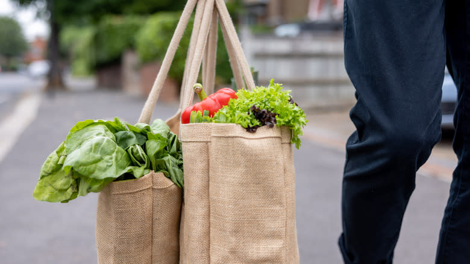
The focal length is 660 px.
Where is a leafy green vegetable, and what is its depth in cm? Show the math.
Pixel: (108, 158)
Endpoints: (40, 174), (178, 140)
Apparent size = √((178 - 40)² + (174 - 140)²) = 142 px
Real size ≈ 23.6 cm
Distance = focal length × real size / apparent size = 660 × 23.6 / 142 = 109.7 cm
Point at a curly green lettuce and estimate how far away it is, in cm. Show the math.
Pixel: (269, 103)
Endpoints: (219, 110), (305, 114)
Apparent size = √((305 - 219)² + (114 - 110)²) = 86 px
Real size ≈ 14.2 cm
Distance = focal length × real size / apparent size = 660 × 14.2 / 86 = 109.0 cm
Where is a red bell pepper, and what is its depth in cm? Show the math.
Pixel: (208, 102)
Endpoints: (181, 114), (234, 91)
Apparent size = √((234 - 181)² + (114 - 91)²) = 58 px
Real size ≈ 10.1 cm
Distance = focal length × real size / apparent size = 660 × 10.1 / 58 = 114.9 cm
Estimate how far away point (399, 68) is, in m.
1.120
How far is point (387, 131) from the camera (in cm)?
111.7
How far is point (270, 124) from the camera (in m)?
1.083
